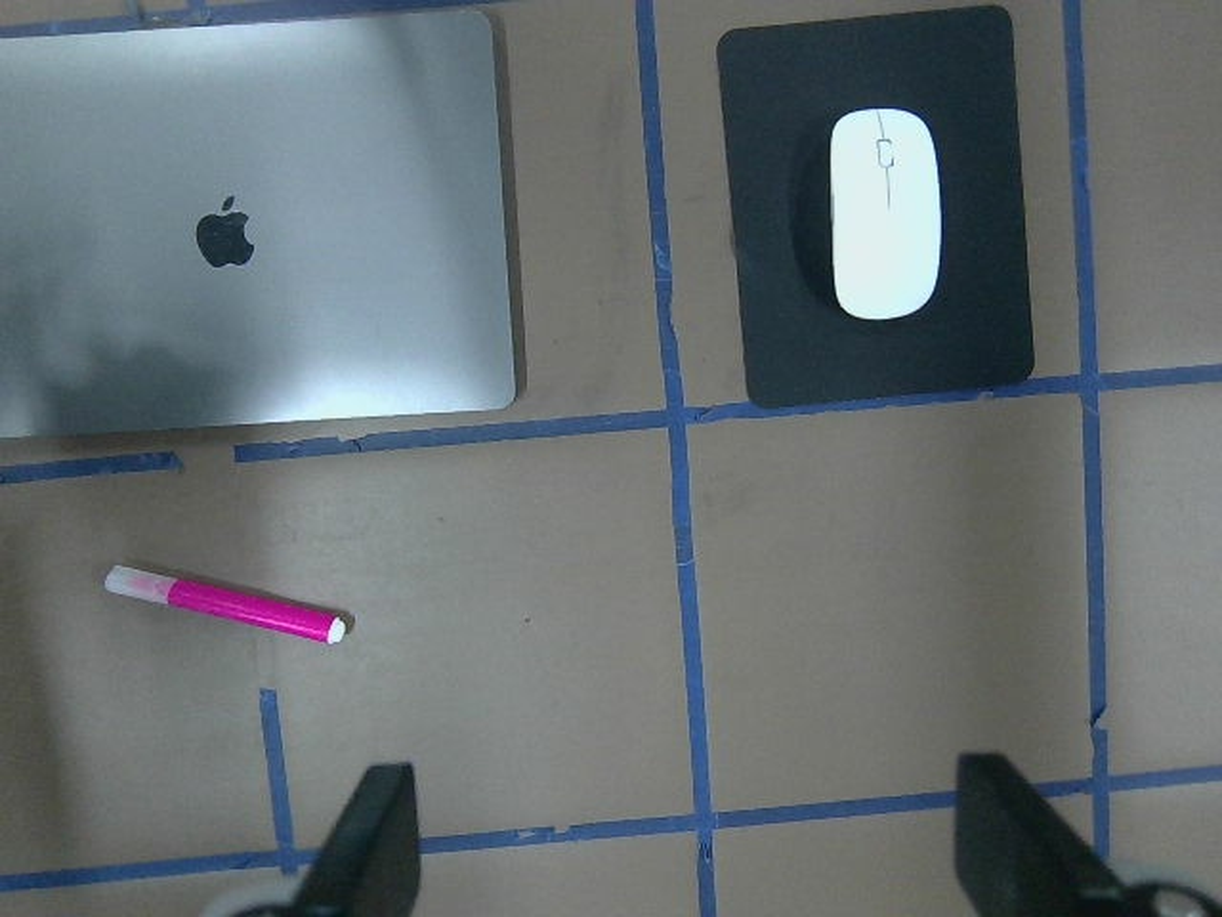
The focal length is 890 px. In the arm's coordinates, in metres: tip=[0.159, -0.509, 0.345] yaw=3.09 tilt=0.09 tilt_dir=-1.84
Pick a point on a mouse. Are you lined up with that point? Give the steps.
Mouse: pixel (884, 157)
Spot straight below the gripper: (626, 548)
Offset right in the image ≈ 0.142 m
Offset up in the image ≈ 0.209 m
Image right, in the arm's axes = (cos(yaw), sin(yaw)) = (cos(3.09), sin(3.09)) = (-0.999, 0.052)
Image up, in the arm's axes = (-sin(yaw), cos(yaw)) = (-0.052, -0.999)
Move = offset right × image right + offset up × image up = 0.142 × (-0.999, 0.052) + 0.209 × (-0.052, -0.999) = (-0.153, -0.201) m
Target = tip + move = (0.159, -0.509) + (-0.153, -0.201) = (0.006, -0.710) m
Length of the move = √((-0.153)² + (-0.201)²) = 0.253 m
Lined up (within 0.02 m)? 0.253 ≥ 0.02, so no
